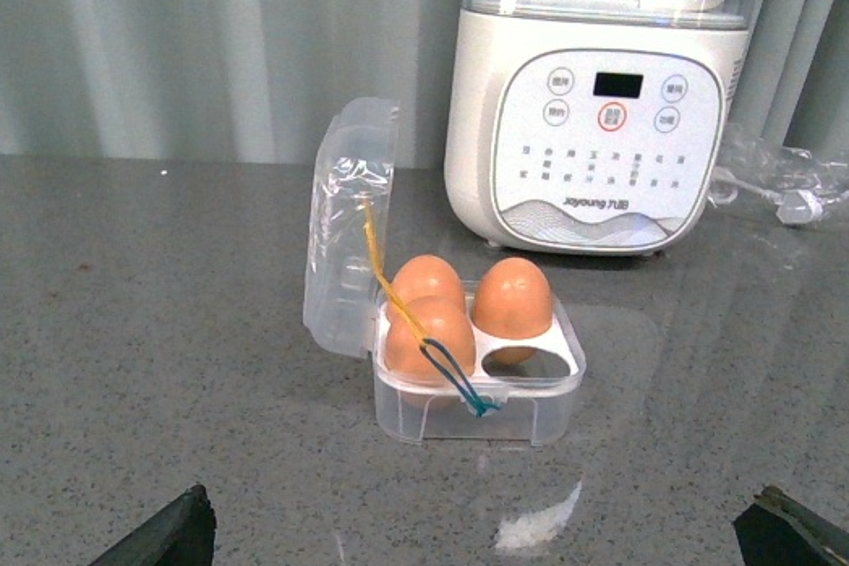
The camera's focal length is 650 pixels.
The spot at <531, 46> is 6.0 in above the table.
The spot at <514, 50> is 5.9 in above the table.
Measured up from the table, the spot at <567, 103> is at 4.8 in.
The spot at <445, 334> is 2.1 in above the table.
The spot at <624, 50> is 6.1 in above the table.
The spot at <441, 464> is 0.0 in above the table.
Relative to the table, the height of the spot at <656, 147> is 3.8 in.
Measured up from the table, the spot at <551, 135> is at 4.0 in.
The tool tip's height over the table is 4.8 in.
